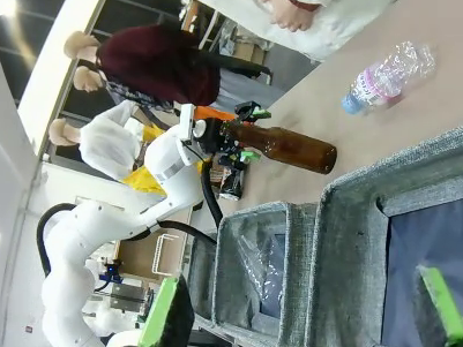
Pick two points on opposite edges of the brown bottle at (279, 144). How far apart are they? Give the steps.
True size ~ 5.0 cm
Opposite edges: (275, 159), (284, 129)
Size in pixels = sqrt((284 - 275)**2 + (159 - 129)**2) = 31 px
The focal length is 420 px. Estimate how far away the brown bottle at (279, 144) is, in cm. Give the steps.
Depth = focal length * true size / size in pixels = 420 * 5.0 / 31 = 67.7 cm
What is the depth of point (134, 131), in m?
2.784
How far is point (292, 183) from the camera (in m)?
0.826
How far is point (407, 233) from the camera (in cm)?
47.9
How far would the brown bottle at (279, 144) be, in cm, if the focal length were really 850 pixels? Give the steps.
Depth = focal length * true size / size in pixels = 850 * 5.0 / 31 = 137.1 cm
